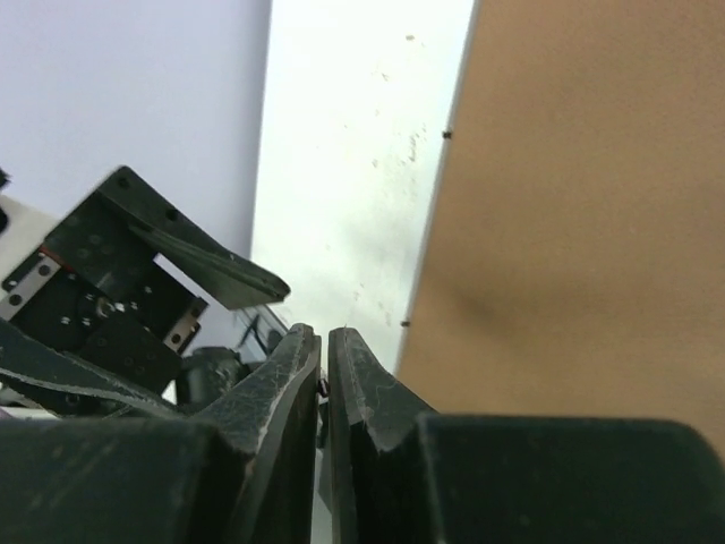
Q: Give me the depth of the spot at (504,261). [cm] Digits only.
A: 29.6
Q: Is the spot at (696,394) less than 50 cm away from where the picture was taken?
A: Yes
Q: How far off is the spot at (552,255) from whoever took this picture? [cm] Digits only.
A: 26.6
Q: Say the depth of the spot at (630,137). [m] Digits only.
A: 0.229
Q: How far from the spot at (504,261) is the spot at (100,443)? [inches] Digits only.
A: 11.2
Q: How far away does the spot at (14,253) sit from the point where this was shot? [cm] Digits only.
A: 24.7
